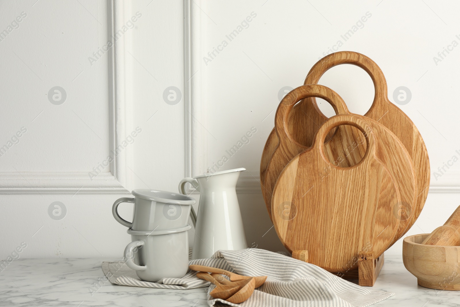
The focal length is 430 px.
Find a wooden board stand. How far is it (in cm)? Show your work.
Position in the image: (357, 273)
Edge pixels: (292, 256), (379, 271)
Size in the image = sqrt((379 - 292)^2 + (271 - 256)^2) = 88 px
True size: about 15.2 cm
Distance from the camera = focal length * true size / size in the image = 430 * 15.2 / 88 = 74.3 cm
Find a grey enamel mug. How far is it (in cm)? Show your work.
Position in the image: (156, 210)
Edge pixels: (111, 211), (190, 209)
Size in the image = sqrt((190 - 111)^2 + (211 - 209)^2) = 79 px
True size: about 13.4 cm
Distance from the camera = focal length * true size / size in the image = 430 * 13.4 / 79 = 72.9 cm
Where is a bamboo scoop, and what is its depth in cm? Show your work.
Position in the image: (228, 273)
Edge pixels: (188, 266), (264, 281)
Size in the image = sqrt((264 - 188)^2 + (281 - 266)^2) = 77 px
True size: about 12.6 cm
Distance from the camera = focal length * true size / size in the image = 430 * 12.6 / 77 = 70.4 cm
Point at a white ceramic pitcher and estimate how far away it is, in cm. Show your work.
Position in the image: (216, 213)
Edge pixels: (216, 172), (217, 250)
Size in the image = sqrt((217 - 216)^2 + (250 - 172)^2) = 78 px
True size: about 15.0 cm
Distance from the camera = focal length * true size / size in the image = 430 * 15.0 / 78 = 82.7 cm
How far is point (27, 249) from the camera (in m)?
1.007
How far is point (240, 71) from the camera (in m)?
1.013
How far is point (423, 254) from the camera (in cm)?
69.4
